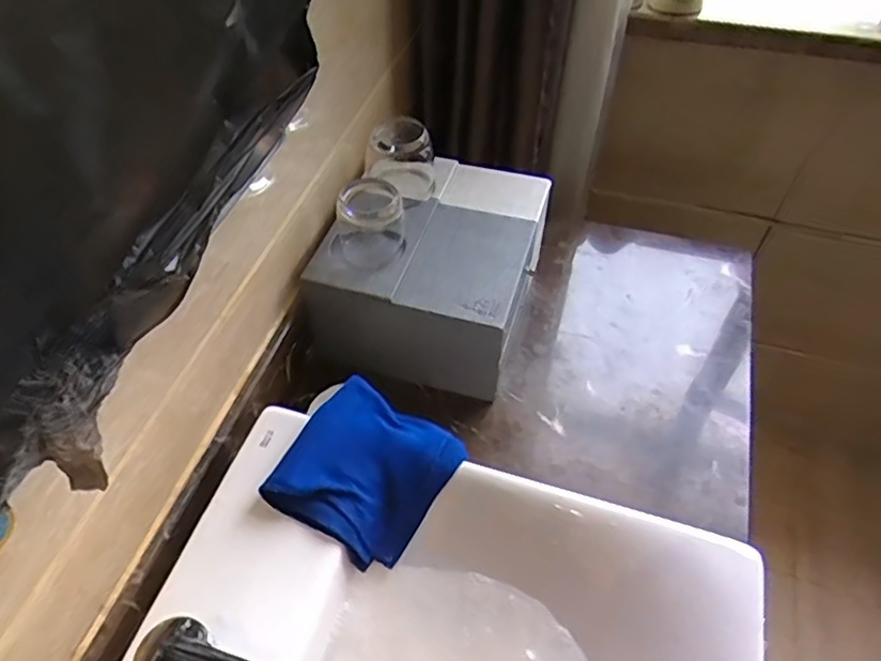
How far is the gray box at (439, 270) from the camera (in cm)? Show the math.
Edges: (449, 159), (393, 378)
True size: about 27.6 cm
Size in the image = sqrt((449 - 393)^2 + (378 - 159)^2) = 226 px
Focal length: about 650 px
Distance = focal length * true size / size in the image = 650 * 27.6 / 226 = 79.4 cm
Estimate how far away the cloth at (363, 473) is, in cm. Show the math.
Edges: (449, 431), (354, 566)
True size: about 14.4 cm
Size in the image = sqrt((449 - 354)^2 + (566 - 431)^2) = 165 px
Distance = focal length * true size / size in the image = 650 * 14.4 / 165 = 56.7 cm
